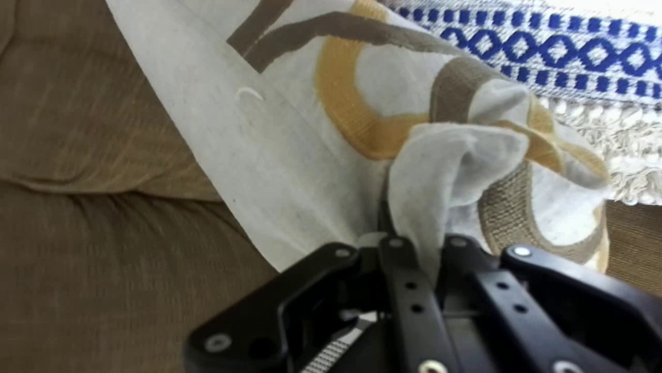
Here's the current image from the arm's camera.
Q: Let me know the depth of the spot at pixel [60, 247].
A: Somewhere near 44.4 centimetres.
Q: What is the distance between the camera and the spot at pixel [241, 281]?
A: Maybe 53.6 centimetres.
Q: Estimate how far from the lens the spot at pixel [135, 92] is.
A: Its depth is about 43.5 centimetres.
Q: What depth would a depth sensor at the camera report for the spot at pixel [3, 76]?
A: Approximately 38.6 centimetres.
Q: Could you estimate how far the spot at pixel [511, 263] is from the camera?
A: About 11.6 centimetres.
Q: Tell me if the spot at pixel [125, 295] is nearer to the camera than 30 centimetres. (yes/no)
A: no
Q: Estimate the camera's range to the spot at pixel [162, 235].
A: Depth: 49.7 centimetres.
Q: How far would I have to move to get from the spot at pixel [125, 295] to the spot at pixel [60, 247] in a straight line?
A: Around 9.2 centimetres, point to point.
